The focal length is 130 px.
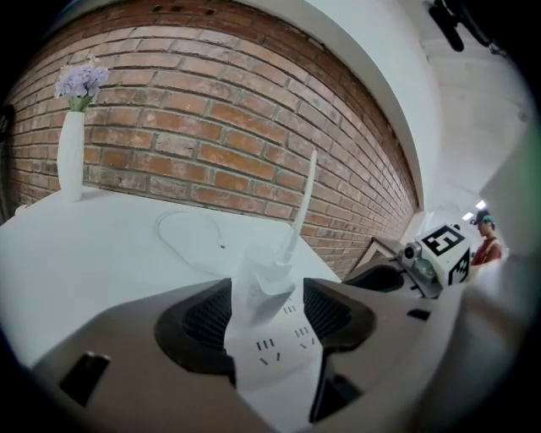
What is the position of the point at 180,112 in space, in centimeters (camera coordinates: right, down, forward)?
(-23.5, -27.0, 23.6)

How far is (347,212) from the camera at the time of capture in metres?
0.64

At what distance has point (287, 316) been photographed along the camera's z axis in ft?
0.44

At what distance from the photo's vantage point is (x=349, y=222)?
686 millimetres

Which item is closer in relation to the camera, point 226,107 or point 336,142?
point 226,107

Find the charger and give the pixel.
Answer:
(263, 283)

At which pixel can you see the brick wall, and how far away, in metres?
(211, 127), 0.284 metres

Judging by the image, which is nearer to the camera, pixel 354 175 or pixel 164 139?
pixel 164 139

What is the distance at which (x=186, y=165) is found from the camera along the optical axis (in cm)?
30.2

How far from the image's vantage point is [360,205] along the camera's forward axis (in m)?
0.66

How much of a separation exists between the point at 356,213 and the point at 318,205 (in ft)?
1.10

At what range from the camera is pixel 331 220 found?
0.61 metres

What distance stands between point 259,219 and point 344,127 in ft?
1.66

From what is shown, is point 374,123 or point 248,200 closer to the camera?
point 248,200

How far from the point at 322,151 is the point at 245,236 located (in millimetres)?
407

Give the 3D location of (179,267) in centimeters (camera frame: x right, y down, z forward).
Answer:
(-13.8, 7.8, 16.2)

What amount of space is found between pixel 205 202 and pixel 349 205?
0.67 m

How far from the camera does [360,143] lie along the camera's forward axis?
47.6 centimetres

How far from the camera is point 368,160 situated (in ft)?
1.77
